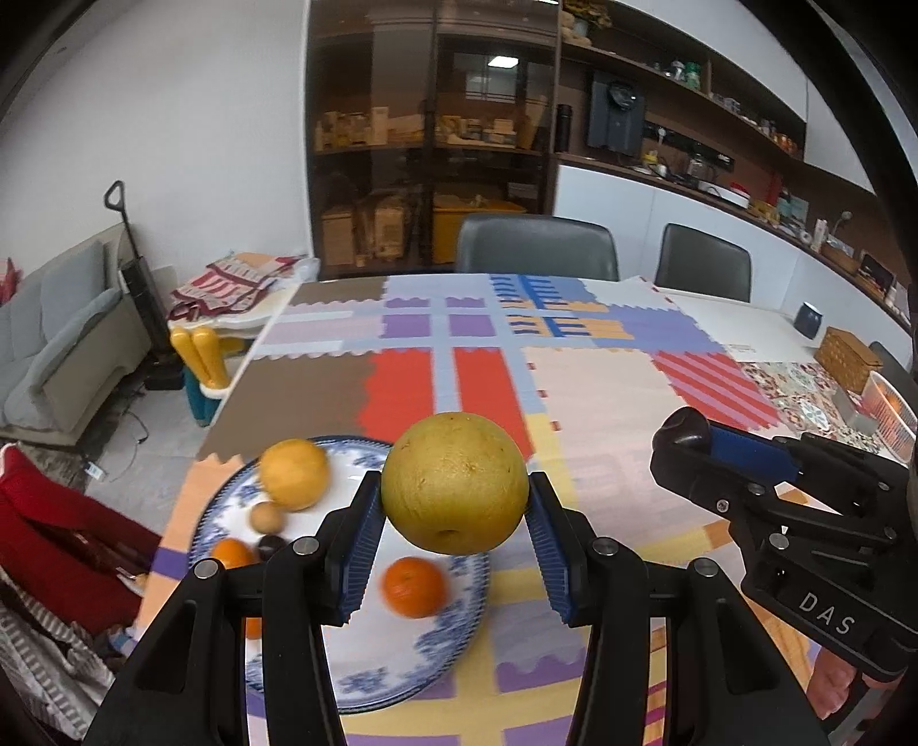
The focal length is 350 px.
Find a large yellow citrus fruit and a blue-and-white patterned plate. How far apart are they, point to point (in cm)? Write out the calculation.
Large yellow citrus fruit: pixel (455, 482), depth ≈ 9.3 cm
Blue-and-white patterned plate: pixel (402, 672), depth ≈ 15.0 cm
Difference across the image ≈ 13.6 cm
Depth difference = 15.0 - 9.3 = 5.7 cm
Distance = √(difference across the image² + depth difference²) = √(13.6² + 5.7²) = 14.7 cm
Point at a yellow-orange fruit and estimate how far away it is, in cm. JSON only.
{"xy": [294, 474], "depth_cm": 21.4}
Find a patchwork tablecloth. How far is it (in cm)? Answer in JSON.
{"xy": [603, 402], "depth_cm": 35.5}
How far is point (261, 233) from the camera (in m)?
1.293
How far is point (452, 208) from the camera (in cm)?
110.4
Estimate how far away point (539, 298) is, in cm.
55.7
